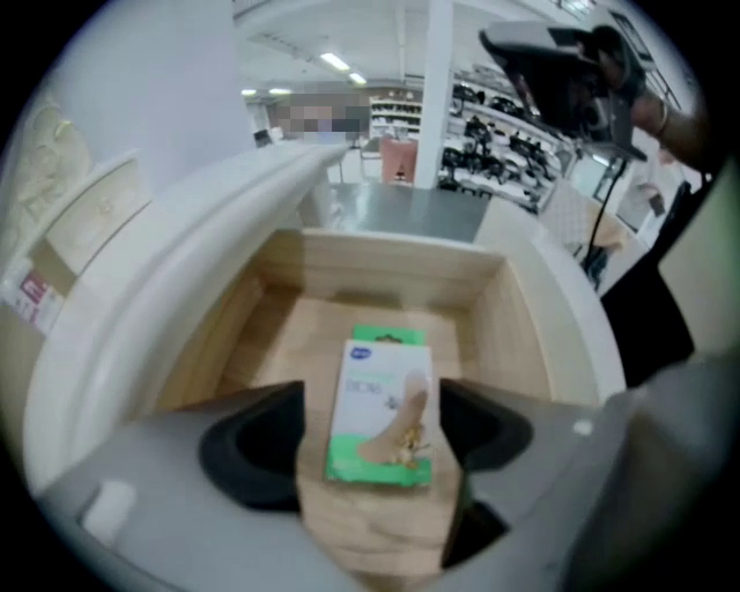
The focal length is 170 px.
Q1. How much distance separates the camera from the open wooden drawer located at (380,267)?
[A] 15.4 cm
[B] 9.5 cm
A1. A

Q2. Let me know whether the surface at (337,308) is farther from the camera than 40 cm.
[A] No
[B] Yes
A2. A

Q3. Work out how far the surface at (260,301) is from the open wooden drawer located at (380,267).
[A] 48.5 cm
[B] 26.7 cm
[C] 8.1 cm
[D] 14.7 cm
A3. D

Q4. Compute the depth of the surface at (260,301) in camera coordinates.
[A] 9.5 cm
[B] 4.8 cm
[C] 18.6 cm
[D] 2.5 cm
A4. C

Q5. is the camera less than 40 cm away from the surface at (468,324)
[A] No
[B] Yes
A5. B

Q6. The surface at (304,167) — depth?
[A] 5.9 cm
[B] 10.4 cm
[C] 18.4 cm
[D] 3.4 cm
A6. B

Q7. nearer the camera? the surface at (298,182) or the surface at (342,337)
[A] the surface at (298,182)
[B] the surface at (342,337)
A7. A

